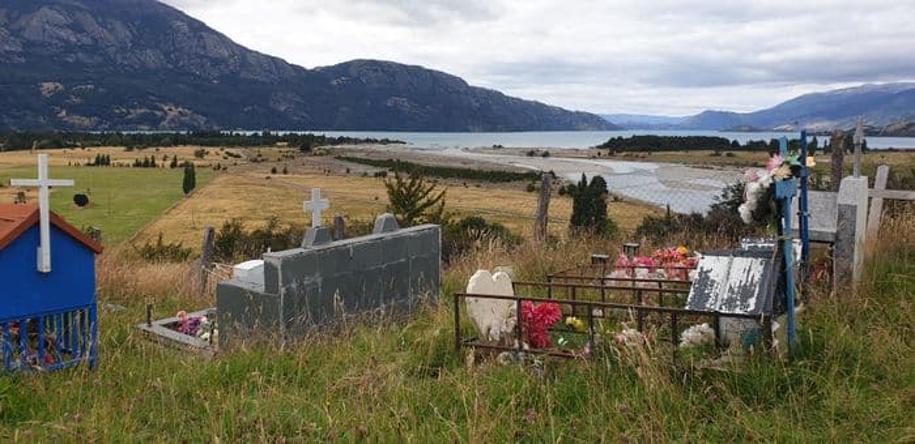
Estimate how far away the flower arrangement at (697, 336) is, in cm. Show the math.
Endpoints: (679, 338), (715, 333)
Actual size ~ 25.5 cm
Apparent size = sqrt((715 - 679)**2 + (338 - 333)**2) = 36 px
Focal length ~ 730 px
Distance = focal length * actual size / apparent size = 730 * 25.5 / 36 = 517.1 cm
